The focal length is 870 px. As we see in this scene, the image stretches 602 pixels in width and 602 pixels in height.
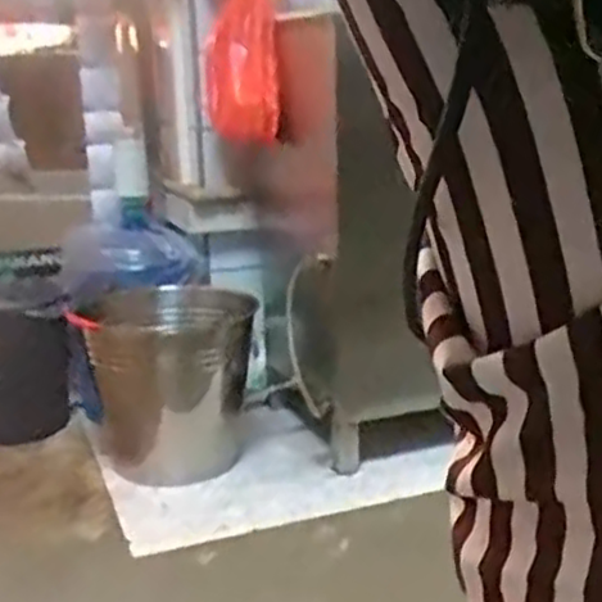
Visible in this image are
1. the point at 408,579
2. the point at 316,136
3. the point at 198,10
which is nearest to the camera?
the point at 408,579

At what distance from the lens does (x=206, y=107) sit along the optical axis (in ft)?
5.43

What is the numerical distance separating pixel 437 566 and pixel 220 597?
0.30 meters

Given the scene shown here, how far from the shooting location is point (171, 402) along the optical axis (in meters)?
1.56

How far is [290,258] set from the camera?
6.140 feet

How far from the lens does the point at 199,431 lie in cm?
162.2

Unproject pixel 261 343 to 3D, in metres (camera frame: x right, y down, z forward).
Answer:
(-0.082, 0.088, 1.818)

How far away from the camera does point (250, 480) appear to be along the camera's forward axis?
1567 mm

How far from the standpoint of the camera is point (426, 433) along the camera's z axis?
162.5 cm

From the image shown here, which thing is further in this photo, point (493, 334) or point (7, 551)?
point (7, 551)

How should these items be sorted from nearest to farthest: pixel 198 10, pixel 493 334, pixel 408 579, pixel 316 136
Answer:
pixel 493 334
pixel 408 579
pixel 316 136
pixel 198 10

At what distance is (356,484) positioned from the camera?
151.9 centimetres

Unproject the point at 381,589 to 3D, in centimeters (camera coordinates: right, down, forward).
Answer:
(11.0, 39.2, 116.7)

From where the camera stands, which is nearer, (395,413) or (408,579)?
(408,579)

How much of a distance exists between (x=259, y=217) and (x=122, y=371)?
1.301ft

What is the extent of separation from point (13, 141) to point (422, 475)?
1106mm

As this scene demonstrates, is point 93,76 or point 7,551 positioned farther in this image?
point 93,76

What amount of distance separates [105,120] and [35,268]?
1.145ft

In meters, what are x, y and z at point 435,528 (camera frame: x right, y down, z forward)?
(0.202, 0.341, 1.289)

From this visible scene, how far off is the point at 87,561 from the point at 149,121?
3.194ft

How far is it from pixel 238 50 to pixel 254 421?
2.333 feet

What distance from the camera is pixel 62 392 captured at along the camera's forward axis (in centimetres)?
180.1

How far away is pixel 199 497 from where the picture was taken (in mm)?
1525
